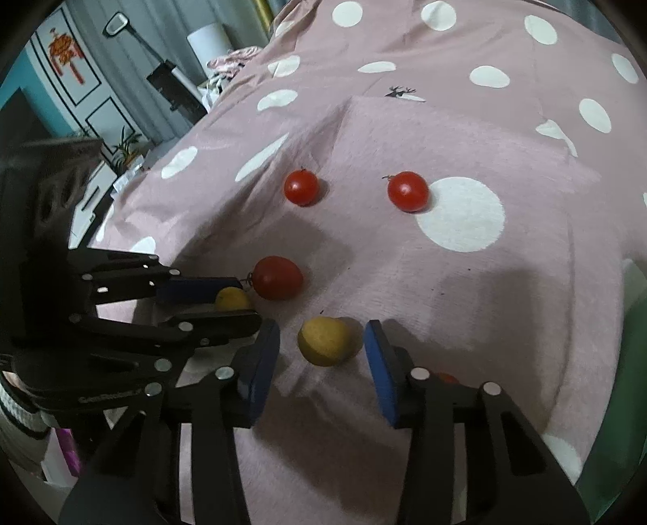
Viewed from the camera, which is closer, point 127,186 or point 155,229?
point 155,229

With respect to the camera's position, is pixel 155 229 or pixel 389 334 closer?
pixel 389 334

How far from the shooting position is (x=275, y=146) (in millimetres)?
206

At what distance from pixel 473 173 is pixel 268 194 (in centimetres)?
17.0

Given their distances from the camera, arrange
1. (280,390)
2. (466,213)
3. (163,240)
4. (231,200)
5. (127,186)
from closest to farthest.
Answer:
(280,390)
(466,213)
(231,200)
(163,240)
(127,186)

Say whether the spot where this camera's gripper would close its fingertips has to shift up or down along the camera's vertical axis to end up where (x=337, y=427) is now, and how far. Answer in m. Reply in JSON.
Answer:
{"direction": "down", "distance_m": 0.048}

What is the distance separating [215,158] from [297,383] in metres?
0.285

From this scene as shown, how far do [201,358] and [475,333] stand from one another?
0.157 m

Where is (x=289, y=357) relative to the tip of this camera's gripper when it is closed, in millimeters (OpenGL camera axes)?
(-22, -18, -7)

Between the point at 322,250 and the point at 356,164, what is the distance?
87 millimetres

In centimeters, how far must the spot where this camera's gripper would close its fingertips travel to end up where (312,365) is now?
2.2

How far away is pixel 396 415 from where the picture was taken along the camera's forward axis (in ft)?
0.206

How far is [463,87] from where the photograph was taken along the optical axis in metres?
0.247

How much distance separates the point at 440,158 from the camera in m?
0.179

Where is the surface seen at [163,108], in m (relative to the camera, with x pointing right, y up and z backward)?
(-1.246, 1.196, -1.317)

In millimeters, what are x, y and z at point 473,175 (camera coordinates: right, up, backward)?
(119, 71, -164)

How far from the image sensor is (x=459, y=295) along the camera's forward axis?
127 mm

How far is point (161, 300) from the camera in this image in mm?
131

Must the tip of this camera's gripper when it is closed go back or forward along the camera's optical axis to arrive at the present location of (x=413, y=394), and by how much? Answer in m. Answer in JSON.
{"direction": "back", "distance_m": 0.060}

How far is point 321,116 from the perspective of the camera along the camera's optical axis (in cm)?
22.0

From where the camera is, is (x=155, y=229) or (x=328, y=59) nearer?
(x=155, y=229)

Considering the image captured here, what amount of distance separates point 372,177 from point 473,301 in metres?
0.124

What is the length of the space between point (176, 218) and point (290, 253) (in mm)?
146

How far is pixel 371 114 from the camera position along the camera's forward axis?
211 millimetres

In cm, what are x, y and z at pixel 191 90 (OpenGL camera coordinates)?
(-69.9, 90.3, -91.3)

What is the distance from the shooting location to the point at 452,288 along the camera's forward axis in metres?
0.131

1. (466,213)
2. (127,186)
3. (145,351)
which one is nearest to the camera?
(145,351)
